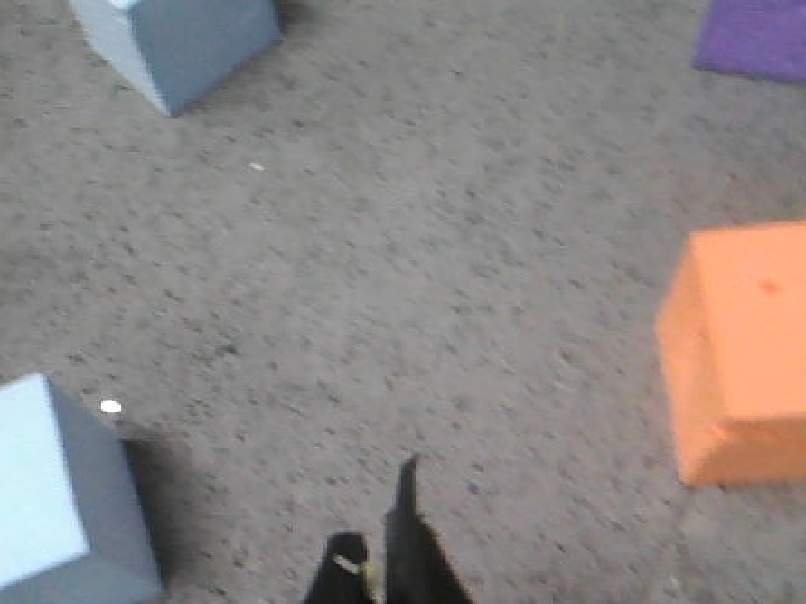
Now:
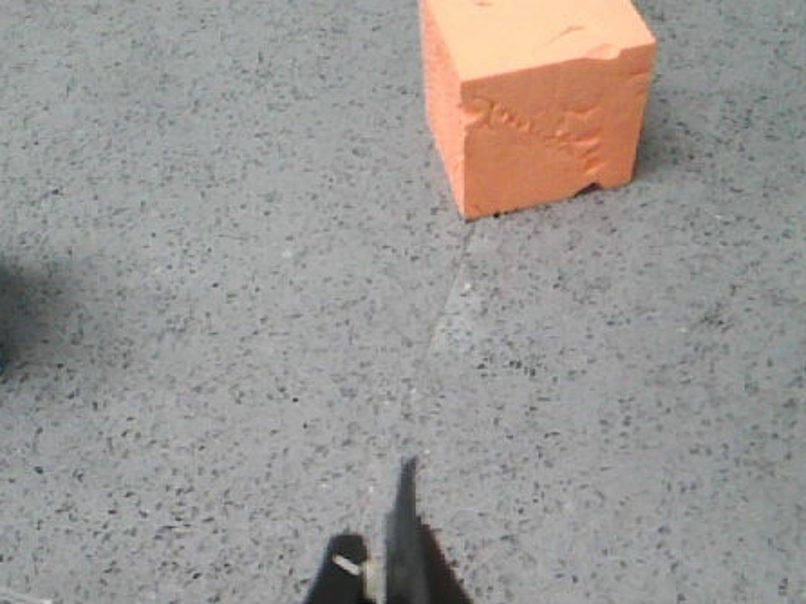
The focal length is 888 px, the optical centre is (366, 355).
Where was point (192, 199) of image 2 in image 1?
[374, 386]
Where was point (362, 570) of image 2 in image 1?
on the gripper
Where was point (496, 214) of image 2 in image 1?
[721, 484]
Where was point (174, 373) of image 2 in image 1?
out of view
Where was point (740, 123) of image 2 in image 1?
out of view
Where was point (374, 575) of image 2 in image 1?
on the gripper
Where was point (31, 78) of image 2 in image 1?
[207, 170]
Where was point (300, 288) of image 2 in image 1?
[483, 541]
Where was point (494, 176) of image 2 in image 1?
[733, 467]
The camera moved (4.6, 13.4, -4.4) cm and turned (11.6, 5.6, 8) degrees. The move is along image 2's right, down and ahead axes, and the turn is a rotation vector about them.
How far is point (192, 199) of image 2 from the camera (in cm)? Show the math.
Same point in image 1: (374, 386)
Lens distortion: small
Without the rotation = (374, 386) rotated by (-11.6, -5.6, -8) degrees = (303, 575)
Shift in y = 575 − 199 = 376 px
Pixels from centre = 575 − 355 = 220 px
Depth = (focal length × move down − pixels from centre × move ahead) ÷ shift = (888 × 13.4 − 220 × (-4.4)) ÷ 376 = (11899.2 − (-968)) ÷ 376 = 12867.2 ÷ 376 = 34.2 cm
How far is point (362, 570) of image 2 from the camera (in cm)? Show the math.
Same point in image 1: it moves with the camera, so can't triangulate
Depth by eye ≈ 9.9 cm
